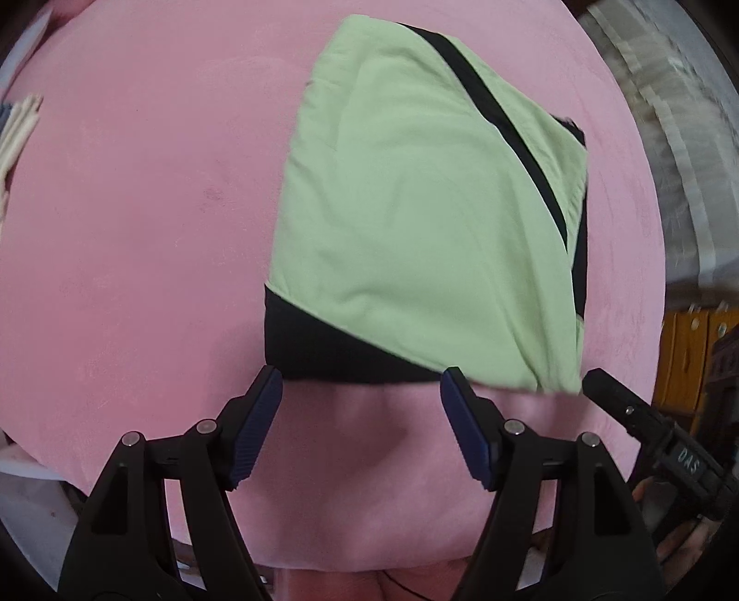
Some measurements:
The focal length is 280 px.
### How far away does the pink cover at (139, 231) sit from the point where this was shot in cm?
17.9 centimeters from the camera.

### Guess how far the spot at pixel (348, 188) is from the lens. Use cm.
It's 19.6 centimeters away.

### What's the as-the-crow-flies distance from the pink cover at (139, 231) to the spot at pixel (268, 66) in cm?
Estimated: 19.7 centimeters.

